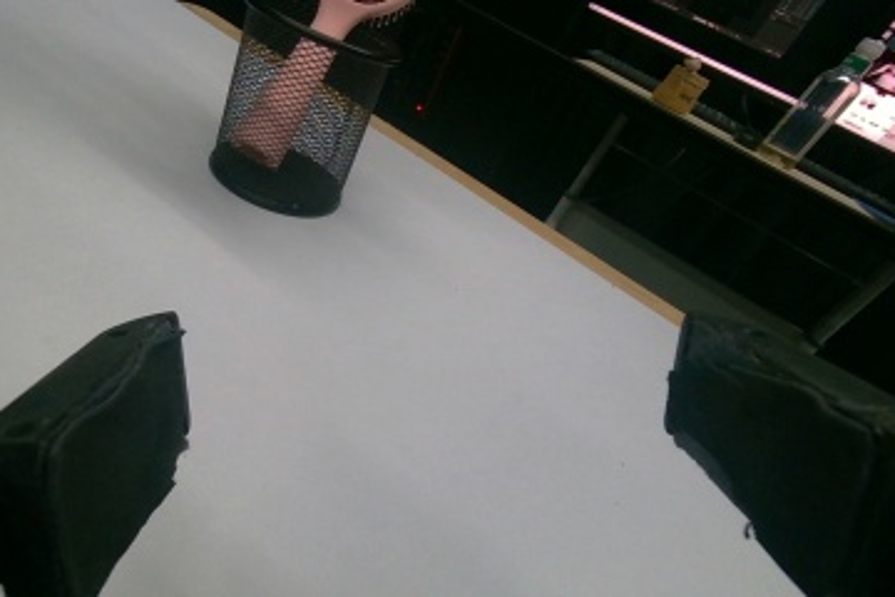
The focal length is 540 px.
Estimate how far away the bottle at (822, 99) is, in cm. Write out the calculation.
True span ≈ 7.5 cm
Endpoints: (808, 87), (838, 113)
Span in the image = √((838 − 808)² + (113 − 87)²) = 40 px
Distance = focal length × true span / span in the image = 540 × 7.5 / 40 = 101.2 cm
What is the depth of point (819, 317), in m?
1.46
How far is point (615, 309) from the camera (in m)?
0.39
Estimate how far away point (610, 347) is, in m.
0.34
